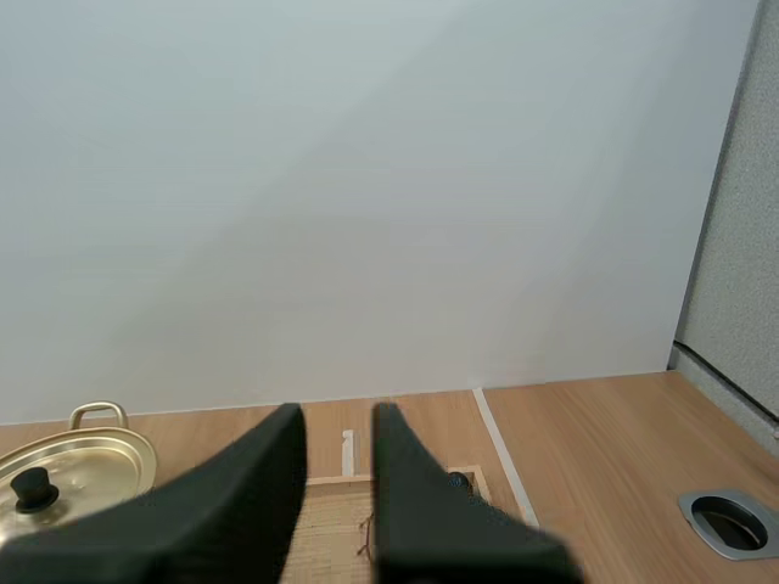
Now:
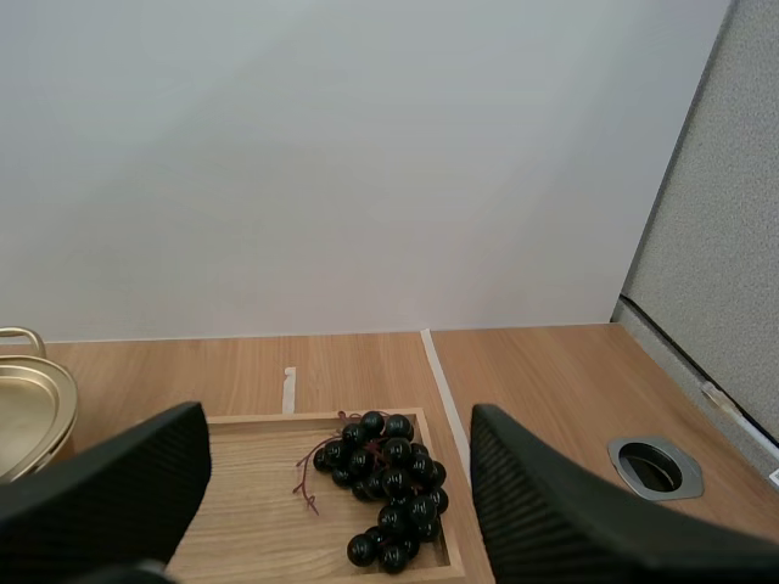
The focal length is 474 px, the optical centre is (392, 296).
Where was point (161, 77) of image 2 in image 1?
[227, 174]
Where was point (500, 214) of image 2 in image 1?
[542, 270]
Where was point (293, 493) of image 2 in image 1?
[358, 555]
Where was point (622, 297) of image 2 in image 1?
[676, 343]
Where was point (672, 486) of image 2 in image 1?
[758, 543]
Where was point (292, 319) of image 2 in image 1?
[347, 383]
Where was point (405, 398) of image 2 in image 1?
[462, 456]
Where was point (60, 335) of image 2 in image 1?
[138, 408]
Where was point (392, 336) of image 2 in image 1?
[445, 395]
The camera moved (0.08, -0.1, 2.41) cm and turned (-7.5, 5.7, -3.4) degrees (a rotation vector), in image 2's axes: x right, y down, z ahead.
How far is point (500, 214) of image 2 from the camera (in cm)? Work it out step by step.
Same point in image 1: (542, 270)
Lens distortion: small
Corrected for the turn = (542, 270) rotated by (7.5, -5.7, 3.4) degrees = (496, 216)
Shift in x = 496 - 500 = -4 px, too small to triangulate
Depth ~ 52.3 cm
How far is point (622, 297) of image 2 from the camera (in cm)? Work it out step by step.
Same point in image 1: (676, 343)
Lens distortion: small
Corrected for the turn = (676, 343) rotated by (7.5, -5.7, 3.4) degrees = (613, 294)
Shift in x = 613 - 622 = -9 px, too small to triangulate
Depth ~ 62.6 cm
